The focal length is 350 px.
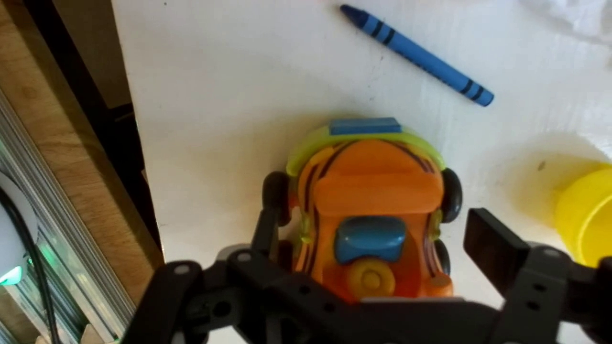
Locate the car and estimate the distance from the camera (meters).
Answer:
(377, 193), 0.142 meters

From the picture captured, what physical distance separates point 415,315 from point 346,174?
68 millimetres

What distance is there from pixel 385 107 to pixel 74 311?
0.47 m

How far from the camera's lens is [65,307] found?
0.43 m

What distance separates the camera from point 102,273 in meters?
0.43

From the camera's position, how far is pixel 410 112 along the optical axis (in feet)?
0.58

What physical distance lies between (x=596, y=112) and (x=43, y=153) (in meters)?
0.48

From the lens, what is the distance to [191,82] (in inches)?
6.72

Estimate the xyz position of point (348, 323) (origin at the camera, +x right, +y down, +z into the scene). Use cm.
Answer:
(0.9, 3.3, 7.7)

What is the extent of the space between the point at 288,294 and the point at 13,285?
485mm

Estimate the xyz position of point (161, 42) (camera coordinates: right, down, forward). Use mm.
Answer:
(-68, -61, 163)

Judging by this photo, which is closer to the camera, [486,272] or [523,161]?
[486,272]

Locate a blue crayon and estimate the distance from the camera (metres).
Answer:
[420, 57], 0.162 metres

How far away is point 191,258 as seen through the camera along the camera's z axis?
212mm

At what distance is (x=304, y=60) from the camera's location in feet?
0.55

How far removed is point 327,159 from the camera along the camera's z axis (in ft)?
0.49

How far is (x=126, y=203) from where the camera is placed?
42.6cm

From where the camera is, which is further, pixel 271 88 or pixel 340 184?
pixel 271 88

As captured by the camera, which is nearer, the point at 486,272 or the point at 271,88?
the point at 486,272
